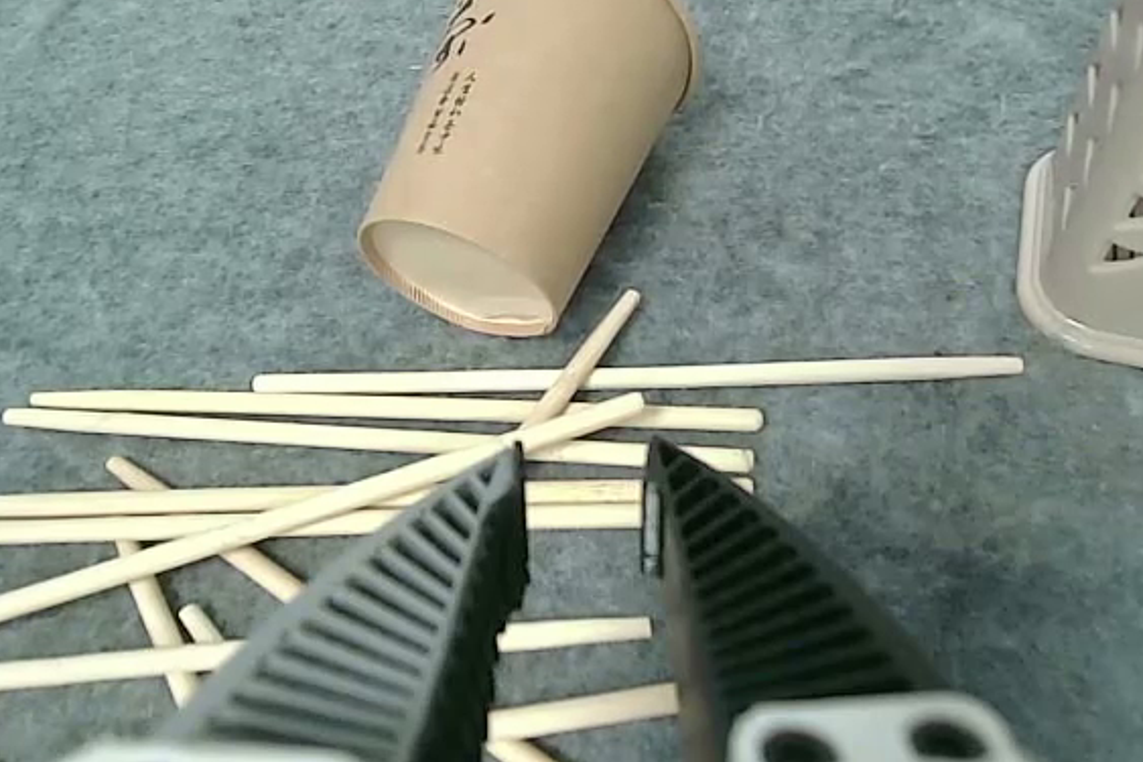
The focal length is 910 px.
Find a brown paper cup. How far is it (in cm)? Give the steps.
Location: (555, 78)
Edges: (426, 78), (633, 181)
Apparent size = sqrt((633 - 426)^2 + (181 - 78)^2) = 231 px
Physical size ≈ 5.5 cm
Depth = focal length * physical size / apparent size = 910 * 5.5 / 231 = 21.7 cm
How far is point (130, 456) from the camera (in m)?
0.227
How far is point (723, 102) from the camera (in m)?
0.273
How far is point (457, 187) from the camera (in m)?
0.200
